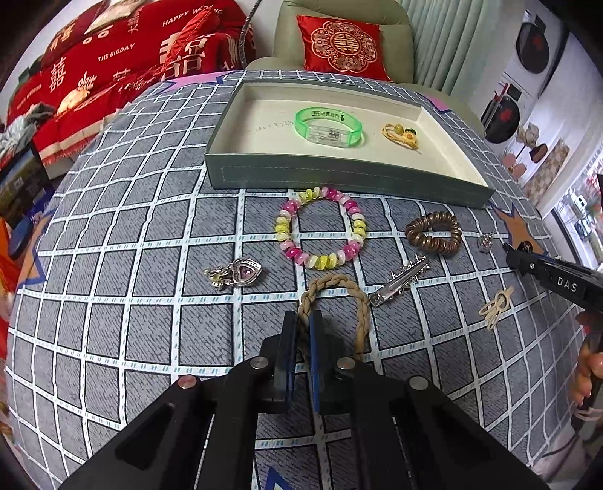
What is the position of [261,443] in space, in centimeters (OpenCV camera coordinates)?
(-2.2, 9.7, 9.2)

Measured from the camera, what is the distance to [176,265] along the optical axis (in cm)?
13.9

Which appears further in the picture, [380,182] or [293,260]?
[380,182]

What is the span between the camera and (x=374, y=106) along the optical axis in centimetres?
29.8

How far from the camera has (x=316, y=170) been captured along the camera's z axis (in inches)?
6.59

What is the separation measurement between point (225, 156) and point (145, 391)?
0.16m

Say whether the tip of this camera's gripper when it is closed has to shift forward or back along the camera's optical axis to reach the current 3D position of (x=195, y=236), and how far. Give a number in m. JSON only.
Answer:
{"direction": "forward", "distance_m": 0.021}

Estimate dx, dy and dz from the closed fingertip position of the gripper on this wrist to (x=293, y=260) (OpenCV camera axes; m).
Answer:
(-0.007, -0.033, 0.021)

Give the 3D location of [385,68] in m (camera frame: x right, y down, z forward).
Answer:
(0.414, -0.965, 0.835)

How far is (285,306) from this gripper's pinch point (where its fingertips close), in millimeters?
13

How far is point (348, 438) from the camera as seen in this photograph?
98 millimetres

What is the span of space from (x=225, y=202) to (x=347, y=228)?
0.10m

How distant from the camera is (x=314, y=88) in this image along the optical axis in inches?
10.77

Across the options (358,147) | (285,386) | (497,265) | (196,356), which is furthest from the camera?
(358,147)

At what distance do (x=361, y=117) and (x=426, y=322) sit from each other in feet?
0.92

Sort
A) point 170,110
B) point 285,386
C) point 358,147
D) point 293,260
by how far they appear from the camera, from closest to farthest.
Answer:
point 285,386 < point 293,260 < point 358,147 < point 170,110

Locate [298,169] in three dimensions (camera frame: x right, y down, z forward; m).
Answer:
(-0.004, -0.067, 0.166)

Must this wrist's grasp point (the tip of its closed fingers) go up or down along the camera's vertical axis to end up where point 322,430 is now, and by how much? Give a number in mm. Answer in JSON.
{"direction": "down", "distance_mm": 57}

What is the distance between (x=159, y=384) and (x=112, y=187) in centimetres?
19.6

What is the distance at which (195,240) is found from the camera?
15.0cm

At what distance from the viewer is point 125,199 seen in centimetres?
16.3

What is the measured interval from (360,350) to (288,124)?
0.24 m

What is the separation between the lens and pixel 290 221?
166 mm

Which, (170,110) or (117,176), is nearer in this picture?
(117,176)

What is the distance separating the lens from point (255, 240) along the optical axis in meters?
0.15

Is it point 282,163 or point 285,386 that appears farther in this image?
point 282,163

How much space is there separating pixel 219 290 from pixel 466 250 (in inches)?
8.15
